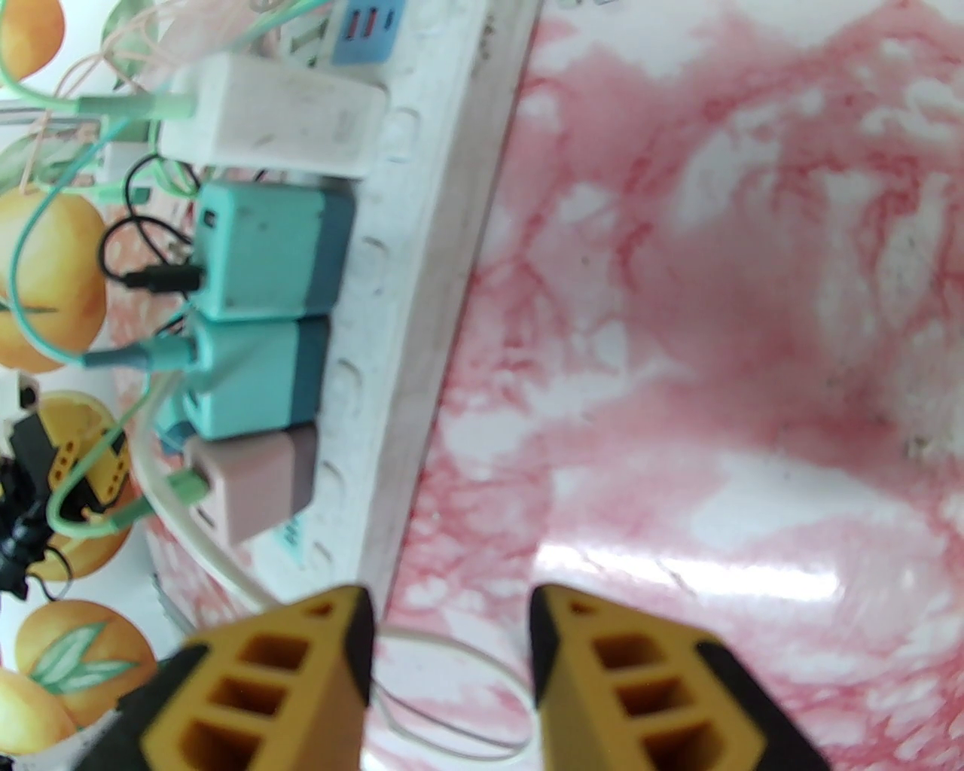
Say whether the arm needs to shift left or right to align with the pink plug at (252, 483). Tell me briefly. Should be left.
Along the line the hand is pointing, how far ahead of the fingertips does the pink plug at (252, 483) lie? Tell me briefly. Approximately 0.065 metres.
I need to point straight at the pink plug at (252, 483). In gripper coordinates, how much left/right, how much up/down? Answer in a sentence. You'd move 0.070 metres to the left and 0.023 metres down.
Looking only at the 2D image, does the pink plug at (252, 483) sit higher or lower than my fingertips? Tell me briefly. In the 2D image, the pink plug at (252, 483) appears higher than the fingertips.
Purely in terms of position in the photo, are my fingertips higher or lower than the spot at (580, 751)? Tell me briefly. The fingertips are higher in the photo.
